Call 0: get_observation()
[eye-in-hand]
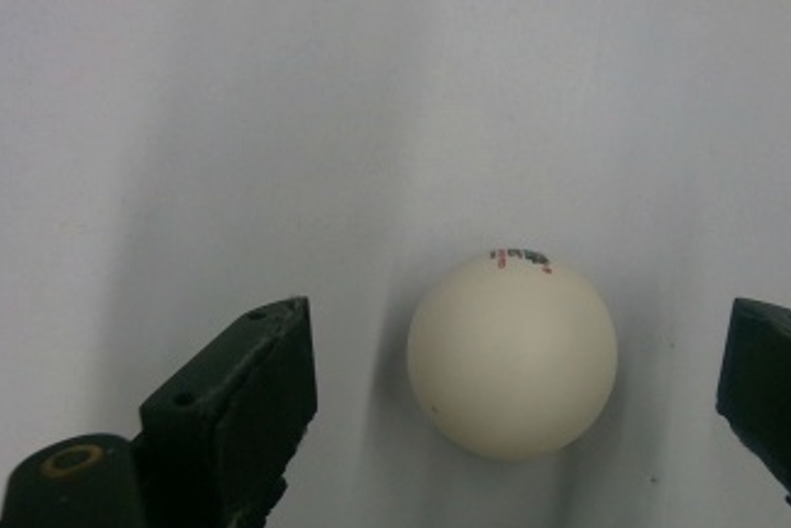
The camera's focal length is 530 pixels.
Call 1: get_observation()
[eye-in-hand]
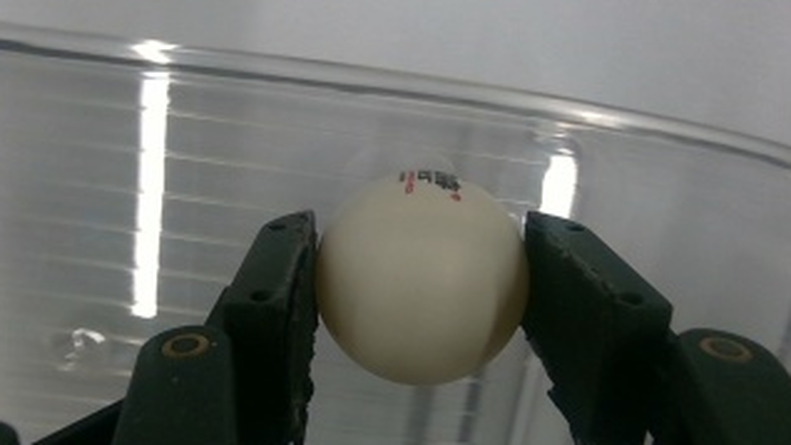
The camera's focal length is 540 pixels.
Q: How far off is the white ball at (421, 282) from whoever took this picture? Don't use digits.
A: seven centimetres
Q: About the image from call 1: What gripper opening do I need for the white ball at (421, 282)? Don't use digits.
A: three centimetres
